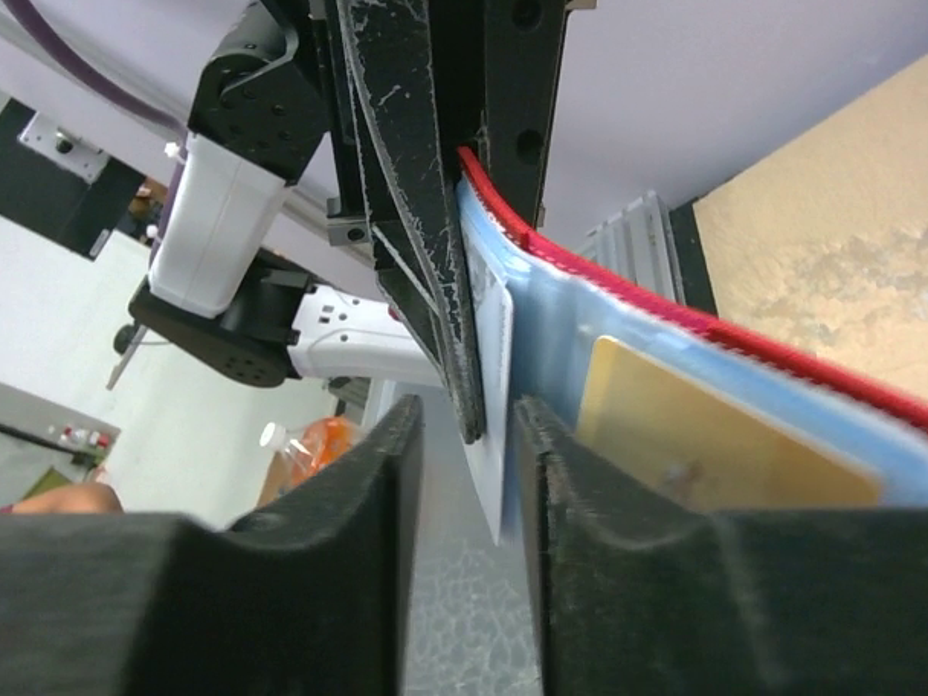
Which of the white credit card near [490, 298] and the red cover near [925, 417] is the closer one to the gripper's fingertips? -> the white credit card
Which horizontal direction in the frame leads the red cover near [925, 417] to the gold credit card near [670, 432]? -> left
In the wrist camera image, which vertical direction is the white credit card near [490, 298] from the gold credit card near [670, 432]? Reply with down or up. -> up
